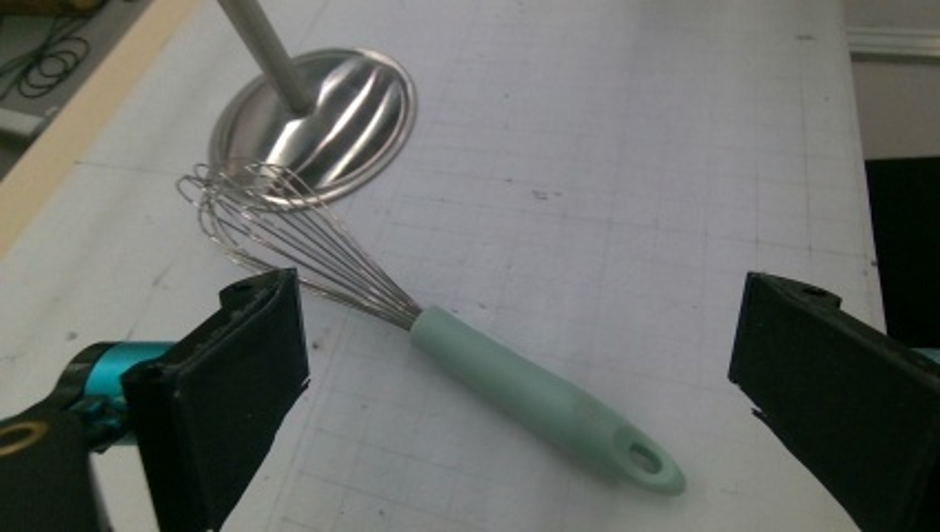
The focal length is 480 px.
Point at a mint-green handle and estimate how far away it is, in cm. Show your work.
Location: (550, 404)
Endpoints: (417, 322), (681, 489)
Apparent size = √((681 − 417)² + (489 − 322)²) = 312 px
Actual size ≈ 12.6 cm
Distance = focal length × actual size ÷ apparent size = 480 × 12.6 ÷ 312 = 19.4 cm
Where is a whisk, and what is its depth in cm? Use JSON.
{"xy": [276, 229], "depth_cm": 29.2}
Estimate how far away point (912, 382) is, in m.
0.062
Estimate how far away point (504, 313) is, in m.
0.243
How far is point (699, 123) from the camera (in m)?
0.281
